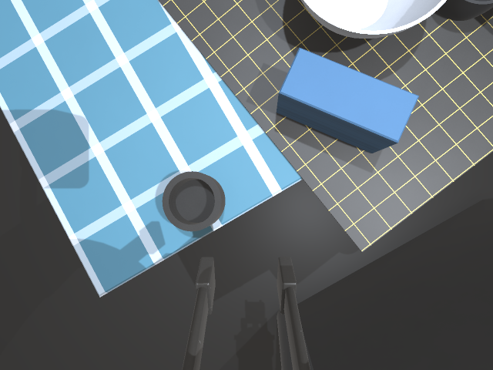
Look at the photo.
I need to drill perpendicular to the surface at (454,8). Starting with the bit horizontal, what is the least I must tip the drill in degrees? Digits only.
5
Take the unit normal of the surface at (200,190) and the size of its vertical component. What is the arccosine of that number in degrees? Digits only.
0
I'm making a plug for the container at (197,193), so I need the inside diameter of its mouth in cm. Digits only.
3.3
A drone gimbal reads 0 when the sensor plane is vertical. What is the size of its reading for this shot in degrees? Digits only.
85
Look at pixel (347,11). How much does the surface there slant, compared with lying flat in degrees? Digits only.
0
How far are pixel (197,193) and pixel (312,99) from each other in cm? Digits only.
10.5
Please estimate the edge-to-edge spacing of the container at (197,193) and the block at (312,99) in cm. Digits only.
6.9
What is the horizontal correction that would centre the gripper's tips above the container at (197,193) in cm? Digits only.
5.3
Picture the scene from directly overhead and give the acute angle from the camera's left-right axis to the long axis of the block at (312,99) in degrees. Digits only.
24
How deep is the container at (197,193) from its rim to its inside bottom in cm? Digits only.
1.5
